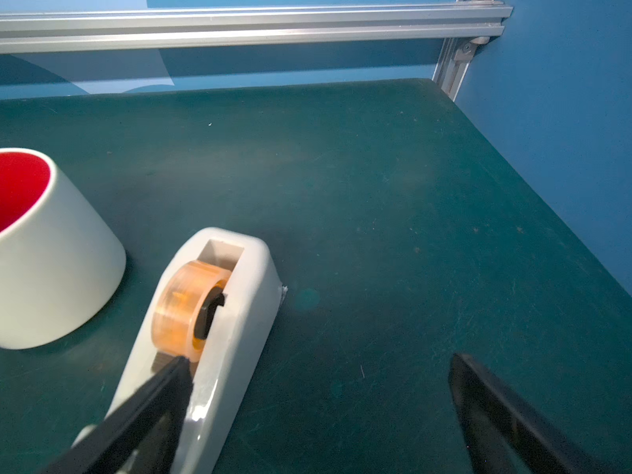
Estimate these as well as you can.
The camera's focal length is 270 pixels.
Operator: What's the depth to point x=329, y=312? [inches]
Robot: 7.5 in
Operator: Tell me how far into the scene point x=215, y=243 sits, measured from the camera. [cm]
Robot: 15.9 cm
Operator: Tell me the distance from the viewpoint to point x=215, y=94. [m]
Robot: 0.383 m
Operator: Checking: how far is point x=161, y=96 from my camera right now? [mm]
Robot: 375 mm
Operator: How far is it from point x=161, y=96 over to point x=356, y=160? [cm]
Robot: 29.8 cm
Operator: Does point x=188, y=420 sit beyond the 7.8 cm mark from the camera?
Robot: yes
